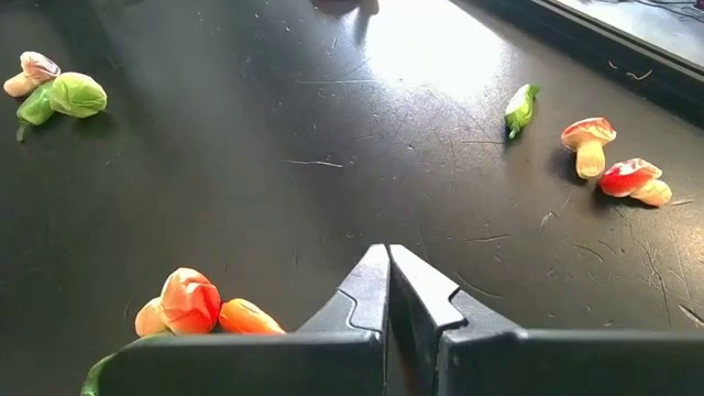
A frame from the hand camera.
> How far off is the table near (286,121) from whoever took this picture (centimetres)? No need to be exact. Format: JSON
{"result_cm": 24}
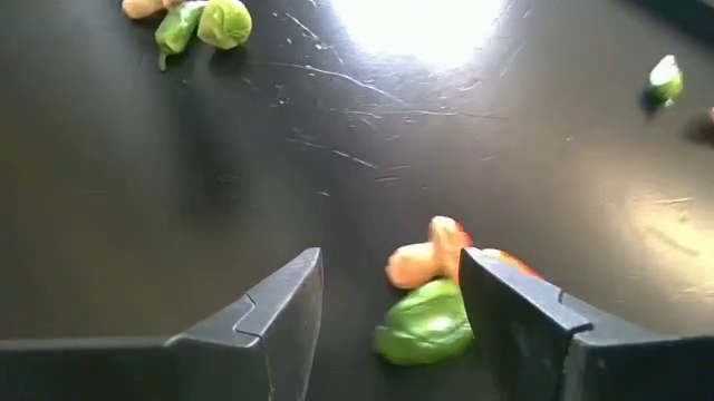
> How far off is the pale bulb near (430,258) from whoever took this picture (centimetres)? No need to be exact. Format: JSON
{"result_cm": 14}
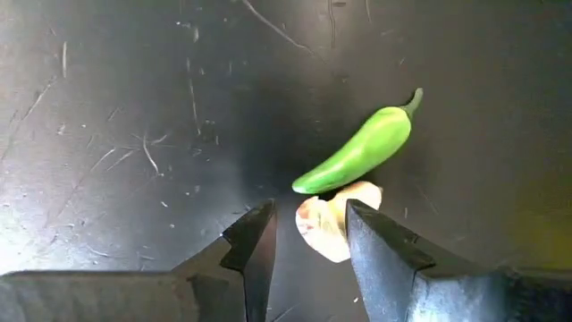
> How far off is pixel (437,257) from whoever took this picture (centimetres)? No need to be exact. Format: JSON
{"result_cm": 6}
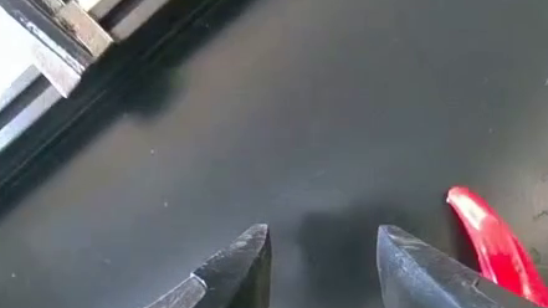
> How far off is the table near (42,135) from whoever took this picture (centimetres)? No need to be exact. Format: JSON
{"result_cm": 16}
